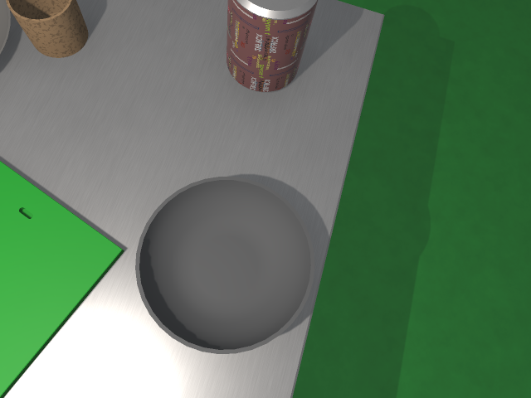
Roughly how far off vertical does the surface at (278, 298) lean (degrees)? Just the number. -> 49
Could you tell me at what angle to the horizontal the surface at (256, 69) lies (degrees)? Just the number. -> 90
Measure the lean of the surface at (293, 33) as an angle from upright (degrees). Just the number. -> 0
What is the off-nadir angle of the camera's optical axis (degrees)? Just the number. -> 19
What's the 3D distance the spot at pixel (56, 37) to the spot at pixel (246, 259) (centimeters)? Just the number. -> 26.7
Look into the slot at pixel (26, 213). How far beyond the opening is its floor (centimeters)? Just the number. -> 0.4
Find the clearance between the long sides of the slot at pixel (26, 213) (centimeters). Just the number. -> 0.5
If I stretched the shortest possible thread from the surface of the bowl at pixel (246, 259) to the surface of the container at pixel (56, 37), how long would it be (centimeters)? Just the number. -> 18.9
